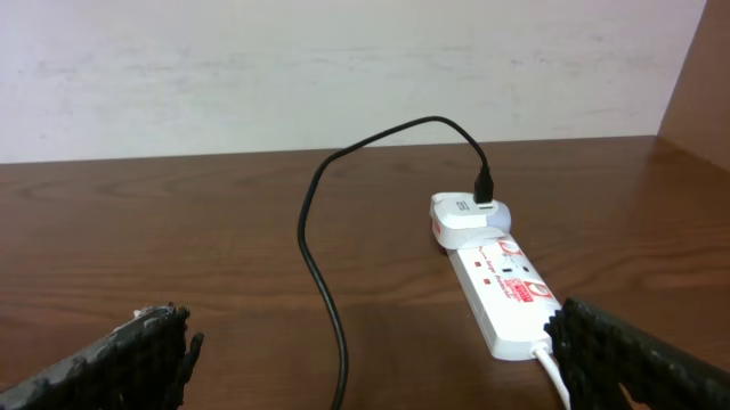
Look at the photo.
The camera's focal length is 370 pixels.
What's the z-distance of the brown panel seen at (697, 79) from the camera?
roughly 568 mm
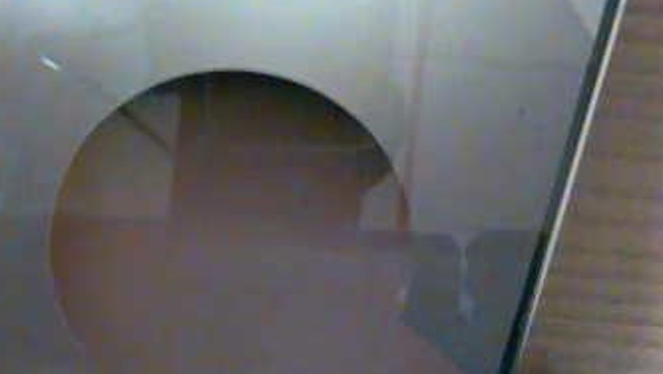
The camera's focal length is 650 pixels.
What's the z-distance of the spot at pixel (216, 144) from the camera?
roughly 84 mm
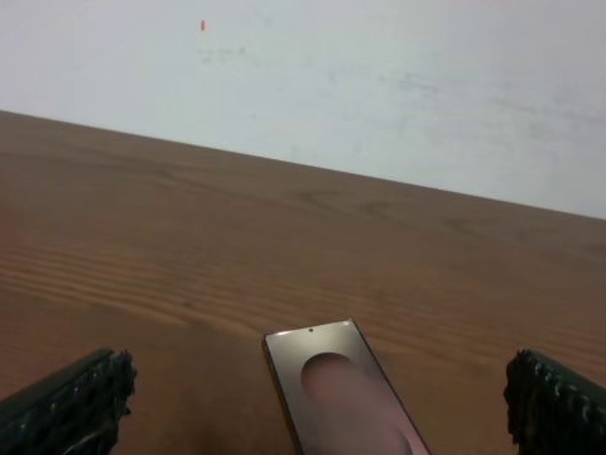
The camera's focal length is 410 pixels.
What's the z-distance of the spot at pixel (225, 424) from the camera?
roughly 255 mm
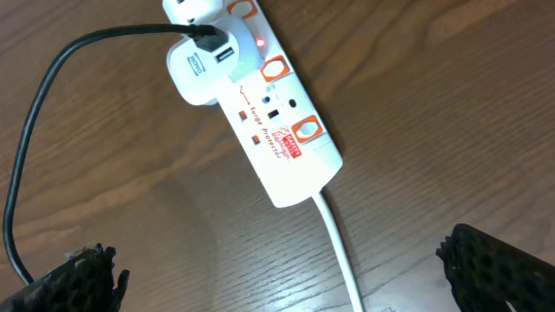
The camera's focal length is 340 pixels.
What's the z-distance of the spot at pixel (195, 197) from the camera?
roughly 309 mm
